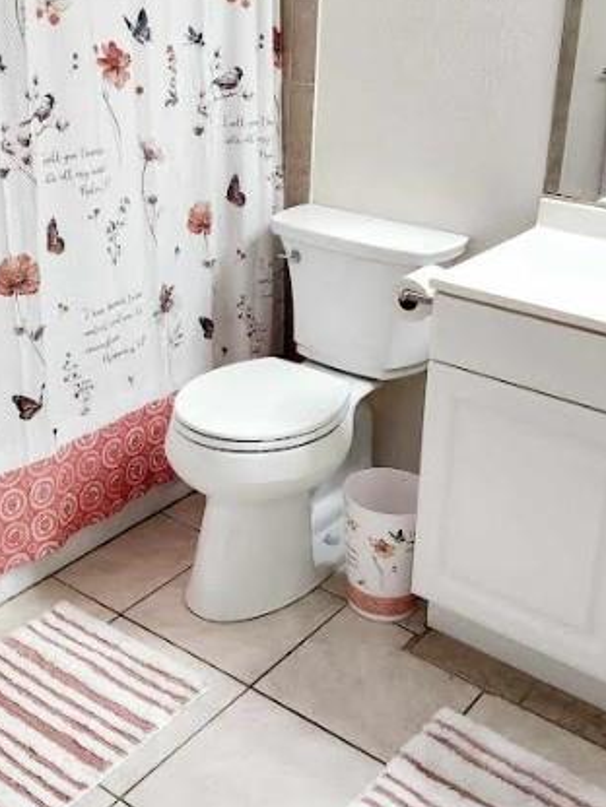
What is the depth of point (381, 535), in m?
2.215
